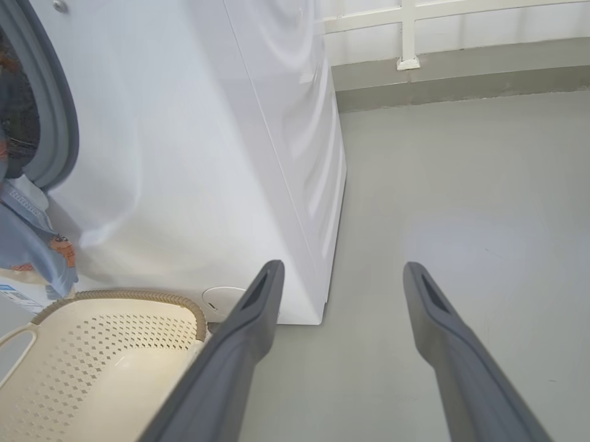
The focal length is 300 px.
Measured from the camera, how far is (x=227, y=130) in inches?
8.82

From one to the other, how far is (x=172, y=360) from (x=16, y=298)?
30.5 centimetres

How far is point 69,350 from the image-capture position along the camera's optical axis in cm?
46.3

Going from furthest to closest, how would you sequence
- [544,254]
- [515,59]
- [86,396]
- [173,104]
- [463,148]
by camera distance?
[515,59], [463,148], [86,396], [544,254], [173,104]

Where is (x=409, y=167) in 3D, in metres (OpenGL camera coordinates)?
(0.256, 0.121, -0.641)

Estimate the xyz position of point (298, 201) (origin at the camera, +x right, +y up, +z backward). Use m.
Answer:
(0.005, 0.022, -0.347)

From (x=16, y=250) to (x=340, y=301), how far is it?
1.259ft

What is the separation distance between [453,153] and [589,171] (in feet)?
0.834

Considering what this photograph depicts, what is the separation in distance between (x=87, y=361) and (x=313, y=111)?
0.499 metres

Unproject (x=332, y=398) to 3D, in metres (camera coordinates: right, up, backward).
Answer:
(0.045, -0.215, -0.358)

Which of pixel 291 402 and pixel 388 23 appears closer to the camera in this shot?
pixel 291 402

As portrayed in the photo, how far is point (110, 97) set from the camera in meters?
0.244

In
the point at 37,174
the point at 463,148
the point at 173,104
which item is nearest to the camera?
the point at 173,104

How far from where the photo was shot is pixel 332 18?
2.574ft

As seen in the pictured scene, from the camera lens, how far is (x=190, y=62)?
0.194 metres

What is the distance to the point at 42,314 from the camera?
1.437 ft

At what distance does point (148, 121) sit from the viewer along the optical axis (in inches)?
9.21

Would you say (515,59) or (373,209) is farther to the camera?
(515,59)

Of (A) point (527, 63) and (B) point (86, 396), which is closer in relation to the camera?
(B) point (86, 396)

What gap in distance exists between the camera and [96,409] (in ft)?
1.516

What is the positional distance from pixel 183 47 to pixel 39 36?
12.1 cm

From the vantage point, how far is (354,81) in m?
0.848

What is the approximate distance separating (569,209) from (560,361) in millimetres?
282
